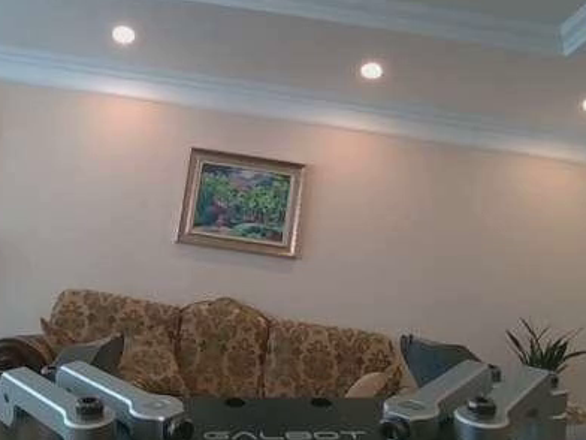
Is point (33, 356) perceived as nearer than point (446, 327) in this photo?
Yes

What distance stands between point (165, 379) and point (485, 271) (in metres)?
2.235

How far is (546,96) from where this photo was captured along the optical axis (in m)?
3.785

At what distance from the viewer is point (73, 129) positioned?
380.7 cm

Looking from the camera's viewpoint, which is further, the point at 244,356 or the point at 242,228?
the point at 242,228

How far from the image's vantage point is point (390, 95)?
3988 mm

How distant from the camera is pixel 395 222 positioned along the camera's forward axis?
13.187 ft

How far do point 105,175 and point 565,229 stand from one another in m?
3.151

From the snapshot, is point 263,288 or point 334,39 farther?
point 263,288

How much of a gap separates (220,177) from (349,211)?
89.2 centimetres

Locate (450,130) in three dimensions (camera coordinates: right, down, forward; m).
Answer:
(1.090, -0.623, 4.193)

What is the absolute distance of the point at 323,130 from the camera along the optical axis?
13.345 ft

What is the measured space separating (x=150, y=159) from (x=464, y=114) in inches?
85.76

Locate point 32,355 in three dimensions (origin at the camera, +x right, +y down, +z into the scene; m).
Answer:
(-1.222, 0.636, 2.636)

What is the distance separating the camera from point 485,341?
3.927 m

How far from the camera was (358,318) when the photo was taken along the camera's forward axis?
3.859 metres

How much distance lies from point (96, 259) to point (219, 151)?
1072mm

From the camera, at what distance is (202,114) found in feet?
12.995

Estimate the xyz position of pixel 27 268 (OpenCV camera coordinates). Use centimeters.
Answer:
(-169.7, 31.2, 359.5)

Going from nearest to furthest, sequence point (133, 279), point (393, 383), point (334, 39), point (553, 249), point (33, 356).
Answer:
point (33, 356) < point (393, 383) < point (334, 39) < point (133, 279) < point (553, 249)

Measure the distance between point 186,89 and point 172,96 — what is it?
0.106 metres

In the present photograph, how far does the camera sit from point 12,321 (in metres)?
3.523

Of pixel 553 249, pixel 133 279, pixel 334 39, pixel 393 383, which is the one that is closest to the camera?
pixel 393 383
